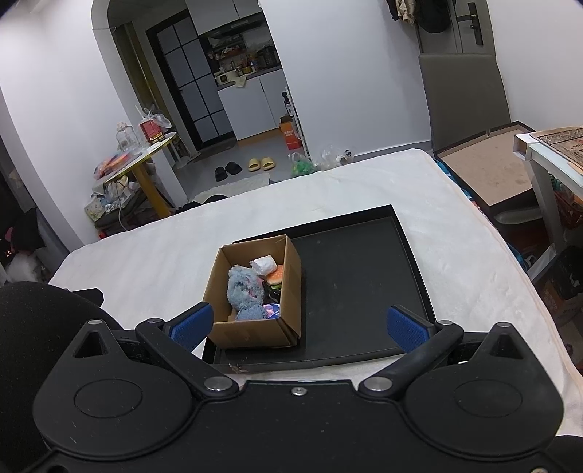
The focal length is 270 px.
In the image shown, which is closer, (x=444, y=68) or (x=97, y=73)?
(x=444, y=68)

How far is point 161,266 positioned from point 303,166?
1246 millimetres

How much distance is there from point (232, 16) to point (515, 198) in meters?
3.04

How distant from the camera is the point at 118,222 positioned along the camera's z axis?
1.49m

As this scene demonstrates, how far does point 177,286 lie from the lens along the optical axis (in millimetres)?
685

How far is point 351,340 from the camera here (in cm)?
43.4

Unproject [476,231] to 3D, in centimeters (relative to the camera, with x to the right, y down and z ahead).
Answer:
(39.3, -1.8, 50.5)

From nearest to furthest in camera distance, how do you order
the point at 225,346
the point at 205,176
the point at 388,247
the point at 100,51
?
the point at 225,346 → the point at 388,247 → the point at 100,51 → the point at 205,176

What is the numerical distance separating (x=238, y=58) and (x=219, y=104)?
66.5 centimetres

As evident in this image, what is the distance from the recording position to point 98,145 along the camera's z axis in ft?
5.25

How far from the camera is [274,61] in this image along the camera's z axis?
100.15 inches

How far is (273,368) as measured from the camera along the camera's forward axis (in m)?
0.42

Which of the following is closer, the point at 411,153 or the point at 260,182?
the point at 411,153

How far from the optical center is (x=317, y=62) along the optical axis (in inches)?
55.88

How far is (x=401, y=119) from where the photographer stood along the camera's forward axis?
1.65 metres

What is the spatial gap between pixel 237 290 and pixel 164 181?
1.77 metres

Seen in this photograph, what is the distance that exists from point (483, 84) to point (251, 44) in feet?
9.18

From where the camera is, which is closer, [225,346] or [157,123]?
[225,346]

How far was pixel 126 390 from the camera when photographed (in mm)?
46

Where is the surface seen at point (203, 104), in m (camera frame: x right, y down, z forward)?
(-1.200, -1.732, 3.029)

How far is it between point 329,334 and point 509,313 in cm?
32.6

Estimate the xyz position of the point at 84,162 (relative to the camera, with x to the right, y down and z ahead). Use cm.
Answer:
(-157.8, -57.5, 149.9)

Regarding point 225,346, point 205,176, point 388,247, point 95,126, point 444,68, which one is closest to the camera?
point 225,346
